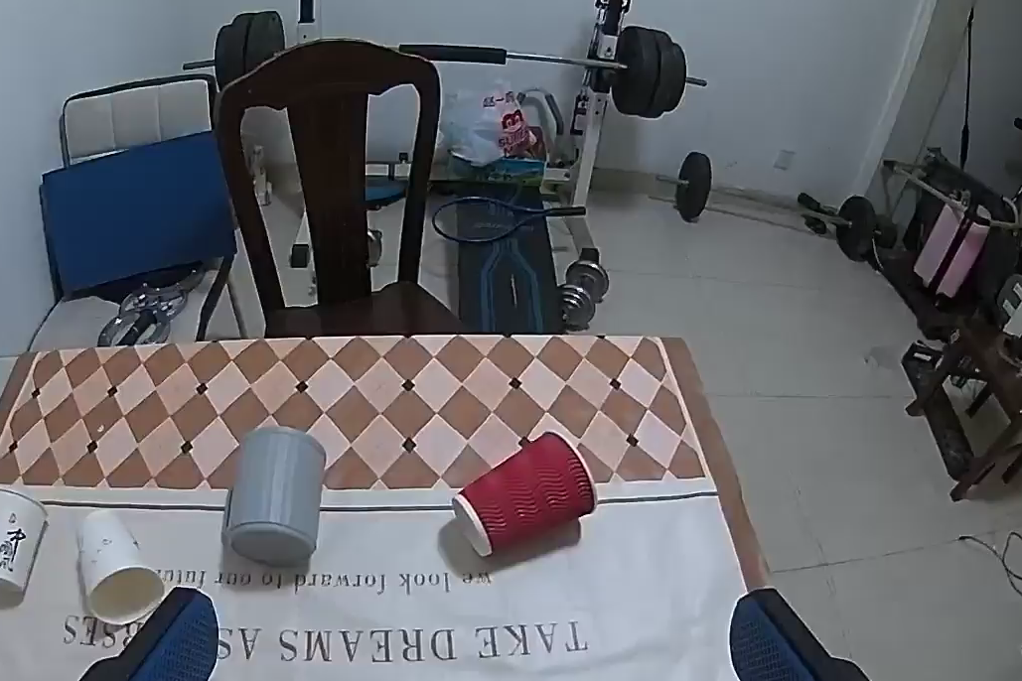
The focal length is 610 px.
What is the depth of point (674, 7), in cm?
184.4
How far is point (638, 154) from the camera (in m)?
2.369
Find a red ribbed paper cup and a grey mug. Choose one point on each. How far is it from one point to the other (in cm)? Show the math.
Red ribbed paper cup: pixel (524, 494), depth ~ 52.2 cm
Grey mug: pixel (276, 494), depth ~ 49.0 cm
Difference in the image plane ~ 20.8 cm
Depth difference = 52.2 - 49.0 = 3.2 cm
Straight-line distance = sqrt(difference in the image plane**2 + depth difference**2) = sqrt(20.8**2 + 3.2**2) = 21.0 cm
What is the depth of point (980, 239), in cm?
181.0
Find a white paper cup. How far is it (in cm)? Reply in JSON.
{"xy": [114, 564], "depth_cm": 43.8}
